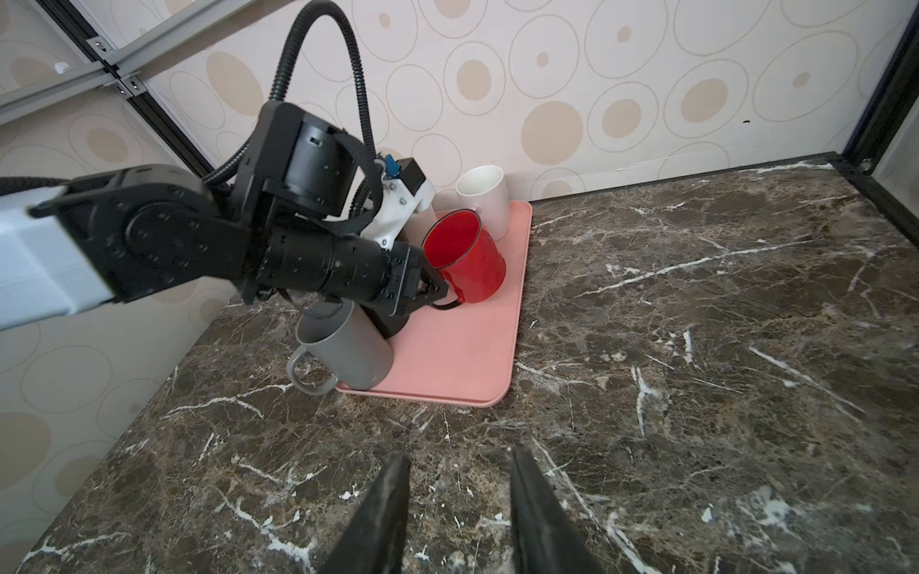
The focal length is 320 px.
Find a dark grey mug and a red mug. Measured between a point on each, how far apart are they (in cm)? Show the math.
Dark grey mug: at (359, 347), depth ≈ 40.4 cm
Red mug: at (467, 256), depth ≈ 36.3 cm
Difference across the image ≈ 17.1 cm
Depth difference = 40.4 - 36.3 = 4.1 cm
Distance = sqrt(difference across the image^2 + depth difference^2) = sqrt(17.1^2 + 4.1^2) = 17.6 cm
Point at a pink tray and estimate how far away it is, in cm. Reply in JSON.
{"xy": [451, 347], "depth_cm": 44.9}
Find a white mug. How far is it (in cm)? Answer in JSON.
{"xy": [489, 196], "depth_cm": 49.9}
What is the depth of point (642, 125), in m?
0.52
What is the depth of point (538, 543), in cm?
6.0
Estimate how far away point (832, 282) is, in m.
0.35
